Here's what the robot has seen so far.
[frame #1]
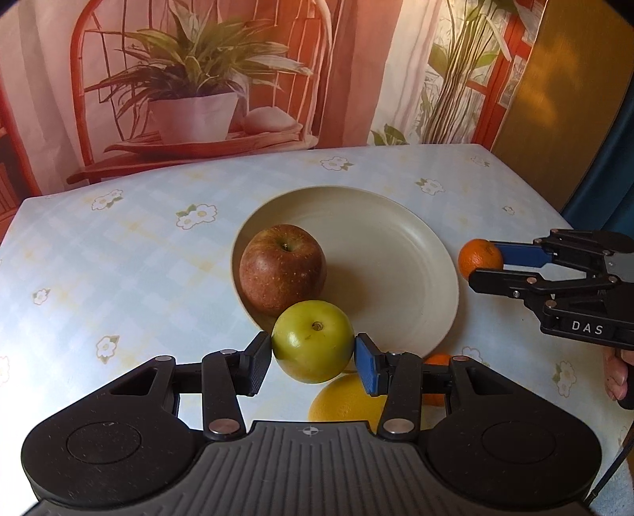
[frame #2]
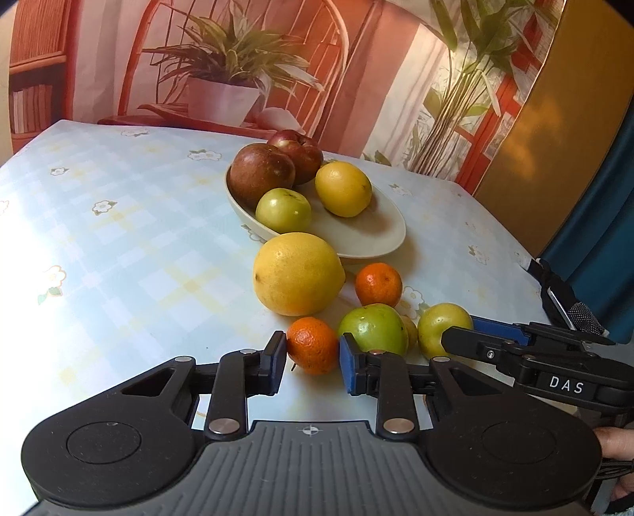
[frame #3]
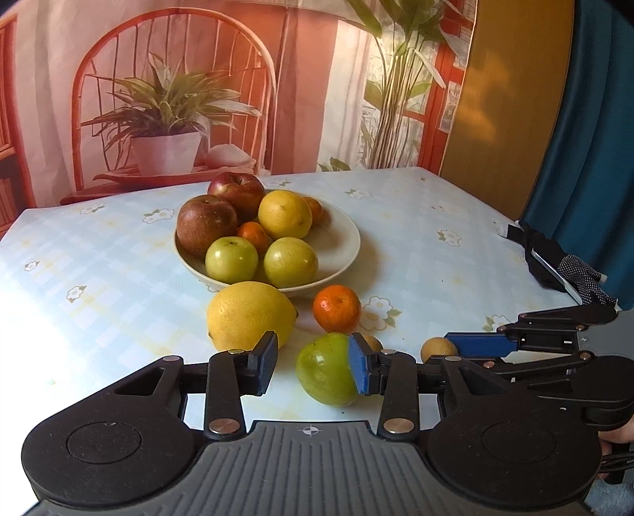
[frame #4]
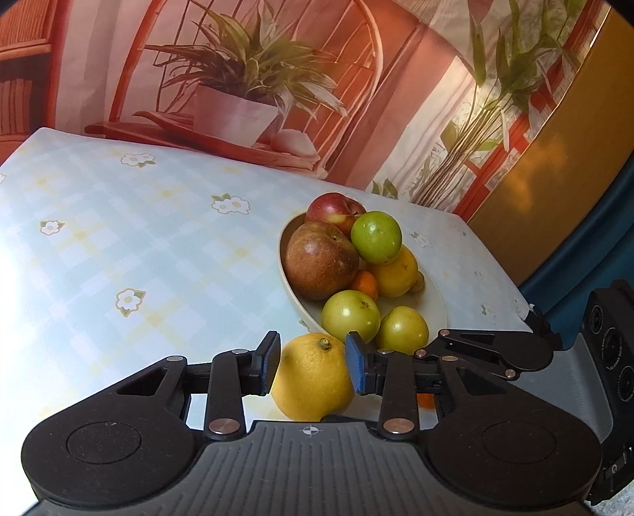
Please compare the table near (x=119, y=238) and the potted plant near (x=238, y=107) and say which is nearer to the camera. the table
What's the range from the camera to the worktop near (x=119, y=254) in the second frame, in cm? 18.4 cm
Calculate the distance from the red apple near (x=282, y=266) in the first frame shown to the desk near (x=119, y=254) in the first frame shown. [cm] 16.8 cm
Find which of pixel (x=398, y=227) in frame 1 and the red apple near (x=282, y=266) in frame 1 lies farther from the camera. pixel (x=398, y=227) in frame 1
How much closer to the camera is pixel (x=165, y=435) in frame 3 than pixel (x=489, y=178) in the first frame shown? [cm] 35.7 cm
